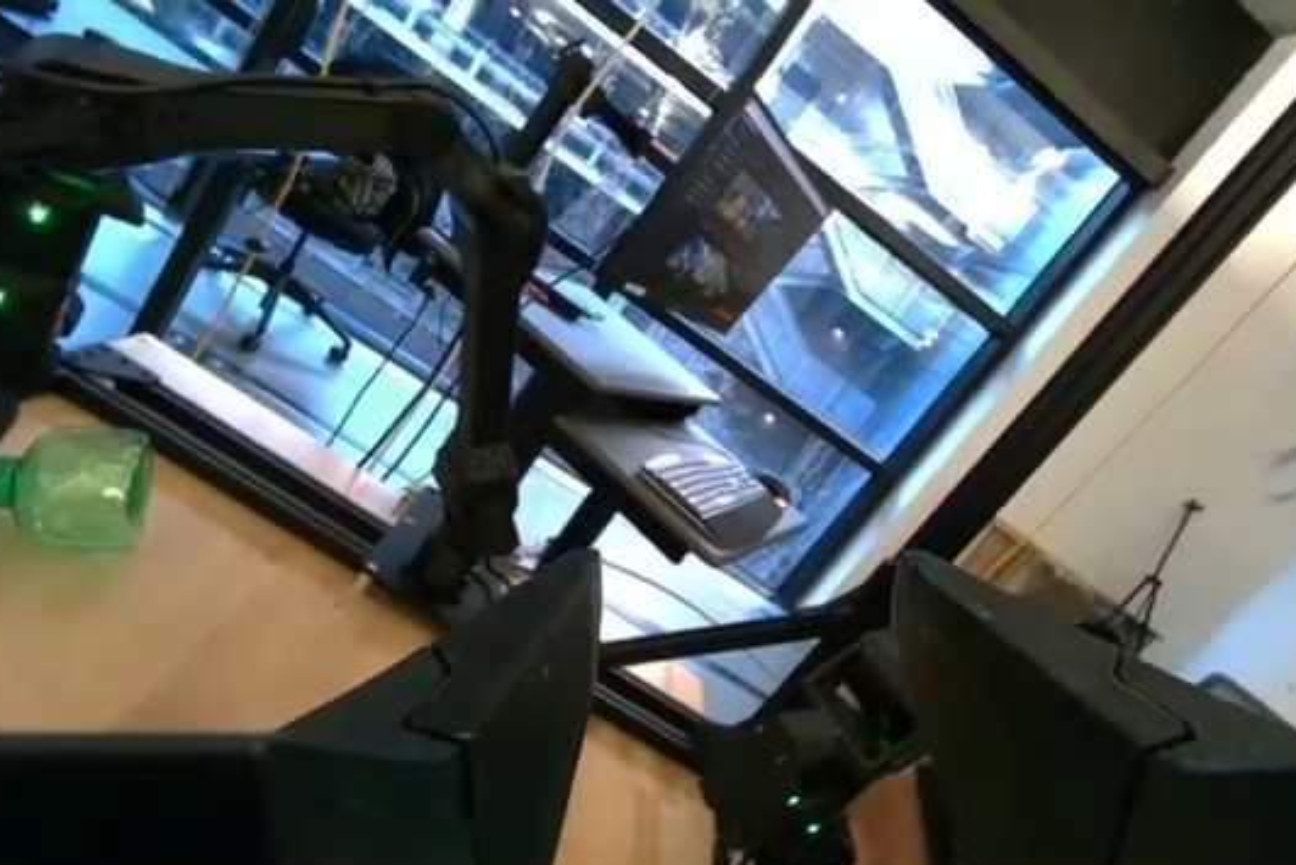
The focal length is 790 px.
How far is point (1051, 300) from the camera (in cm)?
342.9
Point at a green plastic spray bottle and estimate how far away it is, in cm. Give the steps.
Position in the image: (71, 488)
Edges: (40, 437), (40, 539)
Span in pixels = 539 - 437 = 102 px
Physical span: about 7.0 cm
Depth = focal length * physical span / span in pixels = 790 * 7.0 / 102 = 54.2 cm
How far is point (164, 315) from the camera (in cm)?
213.9
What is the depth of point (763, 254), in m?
1.66
